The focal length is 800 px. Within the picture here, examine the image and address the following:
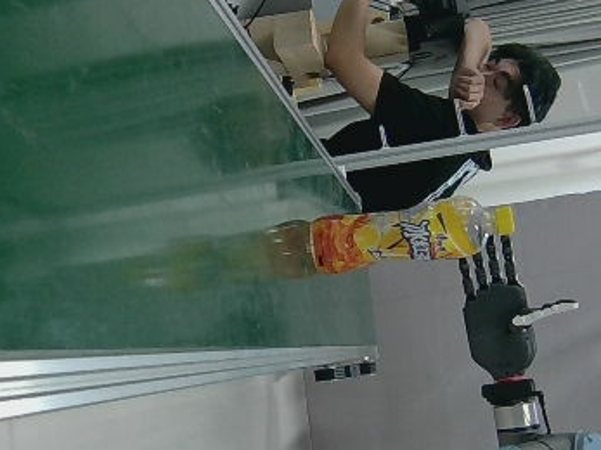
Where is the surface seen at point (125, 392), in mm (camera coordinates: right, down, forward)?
(-75, 72, 340)

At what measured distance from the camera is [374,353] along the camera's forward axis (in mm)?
1402

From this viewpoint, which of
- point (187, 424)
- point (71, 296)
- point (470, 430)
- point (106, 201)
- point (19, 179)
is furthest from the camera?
point (470, 430)

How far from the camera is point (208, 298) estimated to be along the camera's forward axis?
48.0 cm

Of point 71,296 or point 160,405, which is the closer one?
point 71,296

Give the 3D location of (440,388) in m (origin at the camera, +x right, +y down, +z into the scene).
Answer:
(0.290, 0.339, 1.635)

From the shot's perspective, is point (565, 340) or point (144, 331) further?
point (565, 340)

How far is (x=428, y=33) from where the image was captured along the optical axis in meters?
2.247

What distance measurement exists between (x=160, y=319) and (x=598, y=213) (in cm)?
142.4

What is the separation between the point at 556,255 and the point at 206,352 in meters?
1.326

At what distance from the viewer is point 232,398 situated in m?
1.175

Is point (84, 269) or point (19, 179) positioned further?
point (84, 269)

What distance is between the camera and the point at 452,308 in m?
1.657

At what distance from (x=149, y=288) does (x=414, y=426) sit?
53.00 inches

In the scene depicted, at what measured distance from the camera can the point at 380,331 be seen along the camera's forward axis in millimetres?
1673

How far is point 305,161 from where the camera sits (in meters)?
0.925

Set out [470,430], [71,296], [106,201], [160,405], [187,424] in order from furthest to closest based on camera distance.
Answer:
[470,430]
[187,424]
[160,405]
[106,201]
[71,296]

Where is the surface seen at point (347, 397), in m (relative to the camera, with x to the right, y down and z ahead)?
(0.099, 0.366, 1.675)

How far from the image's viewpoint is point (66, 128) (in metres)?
0.321

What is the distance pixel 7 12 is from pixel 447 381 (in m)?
1.462

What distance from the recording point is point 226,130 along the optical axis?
1.888 ft

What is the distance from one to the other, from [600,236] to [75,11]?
4.843 feet

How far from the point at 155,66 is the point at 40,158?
0.161 meters
